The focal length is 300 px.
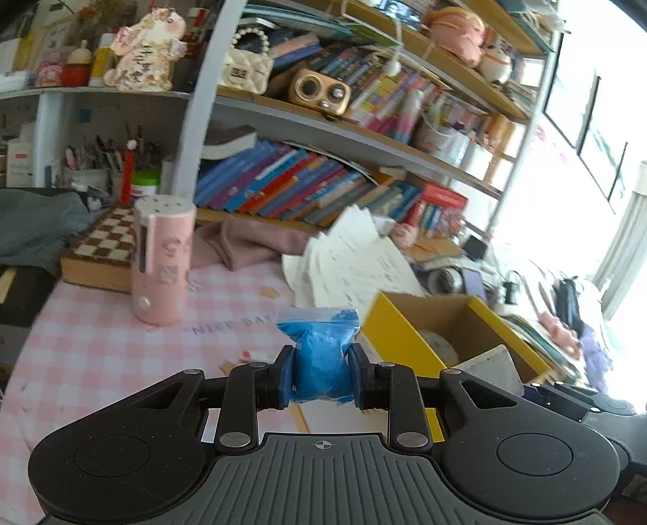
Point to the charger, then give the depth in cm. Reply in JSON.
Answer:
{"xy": [491, 367], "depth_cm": 18.1}

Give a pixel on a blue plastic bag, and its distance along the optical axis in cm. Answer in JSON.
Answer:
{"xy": [319, 355], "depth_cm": 13.0}

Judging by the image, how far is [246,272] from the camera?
0.577 m

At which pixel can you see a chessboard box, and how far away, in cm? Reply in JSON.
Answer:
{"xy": [101, 250], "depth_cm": 39.1}

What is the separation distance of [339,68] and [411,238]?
508 mm

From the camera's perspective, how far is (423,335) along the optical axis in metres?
0.505

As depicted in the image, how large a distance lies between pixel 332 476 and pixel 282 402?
51 mm

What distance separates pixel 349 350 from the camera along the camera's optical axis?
13.6cm

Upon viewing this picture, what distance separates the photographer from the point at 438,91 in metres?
0.702

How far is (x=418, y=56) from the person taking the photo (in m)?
0.602

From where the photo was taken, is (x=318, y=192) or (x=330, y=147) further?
(x=330, y=147)

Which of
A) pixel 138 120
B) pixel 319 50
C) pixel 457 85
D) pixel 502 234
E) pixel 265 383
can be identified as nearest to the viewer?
pixel 265 383

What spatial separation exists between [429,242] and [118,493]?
93.9 cm

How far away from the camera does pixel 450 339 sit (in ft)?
1.840

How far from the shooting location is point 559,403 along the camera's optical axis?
153 millimetres

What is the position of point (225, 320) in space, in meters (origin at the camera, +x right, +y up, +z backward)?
(-0.152, -0.063, -0.440)

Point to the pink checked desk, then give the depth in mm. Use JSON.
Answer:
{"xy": [89, 343], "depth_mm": 297}

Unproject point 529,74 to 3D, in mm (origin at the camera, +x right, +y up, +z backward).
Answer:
(760, 760, -731)

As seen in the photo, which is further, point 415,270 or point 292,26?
point 415,270

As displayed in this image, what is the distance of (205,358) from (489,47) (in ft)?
3.385

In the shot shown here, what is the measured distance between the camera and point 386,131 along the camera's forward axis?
2.383 ft
